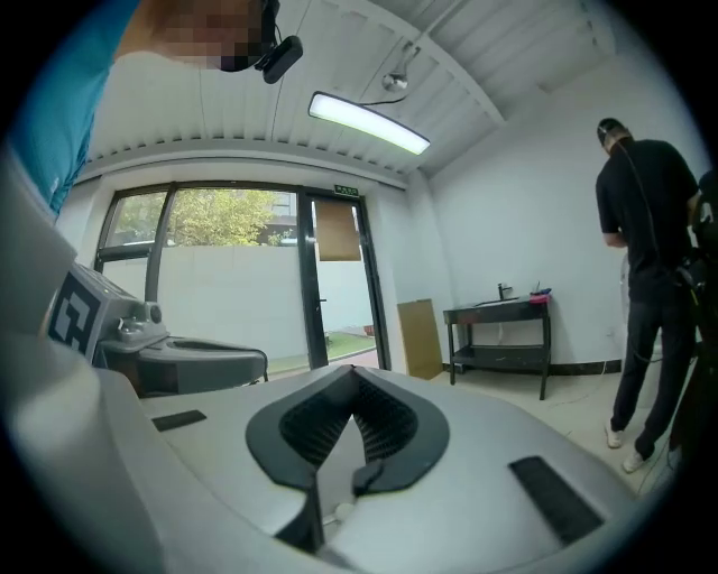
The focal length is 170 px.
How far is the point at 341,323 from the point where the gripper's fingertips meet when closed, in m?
1.85

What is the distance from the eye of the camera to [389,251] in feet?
6.57

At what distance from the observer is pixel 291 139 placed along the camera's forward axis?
1471 millimetres

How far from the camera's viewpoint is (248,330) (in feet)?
4.81

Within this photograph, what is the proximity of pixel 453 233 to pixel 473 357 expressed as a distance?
1481 mm

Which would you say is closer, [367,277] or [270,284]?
[270,284]

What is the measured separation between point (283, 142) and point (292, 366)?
2.44m

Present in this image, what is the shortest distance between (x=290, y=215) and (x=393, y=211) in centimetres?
134.2

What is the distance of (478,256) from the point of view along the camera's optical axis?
1.70m

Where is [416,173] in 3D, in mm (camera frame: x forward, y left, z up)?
(2189, -884, 1609)

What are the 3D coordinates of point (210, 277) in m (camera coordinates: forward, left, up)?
(1.364, 1.450, 0.039)

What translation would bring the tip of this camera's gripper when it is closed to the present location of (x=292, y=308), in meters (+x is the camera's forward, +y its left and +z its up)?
(1.602, 0.679, -0.237)

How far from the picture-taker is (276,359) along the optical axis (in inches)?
60.46

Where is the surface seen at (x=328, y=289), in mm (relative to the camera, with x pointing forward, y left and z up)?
(1908, 332, -95)

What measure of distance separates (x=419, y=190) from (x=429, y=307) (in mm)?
1665

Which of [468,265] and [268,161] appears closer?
[268,161]

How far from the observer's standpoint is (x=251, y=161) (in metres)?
1.40

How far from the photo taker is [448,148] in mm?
1739

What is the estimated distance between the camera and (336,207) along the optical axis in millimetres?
2154

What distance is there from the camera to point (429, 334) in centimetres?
196.5

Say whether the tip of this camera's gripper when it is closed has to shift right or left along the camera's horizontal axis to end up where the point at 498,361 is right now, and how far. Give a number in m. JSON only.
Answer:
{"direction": "right", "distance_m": 1.248}

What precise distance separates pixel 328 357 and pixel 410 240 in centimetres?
179.7

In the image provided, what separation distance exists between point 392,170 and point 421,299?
1.89 metres

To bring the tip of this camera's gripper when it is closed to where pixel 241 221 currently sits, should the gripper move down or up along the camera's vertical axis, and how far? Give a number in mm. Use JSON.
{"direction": "up", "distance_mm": 712}
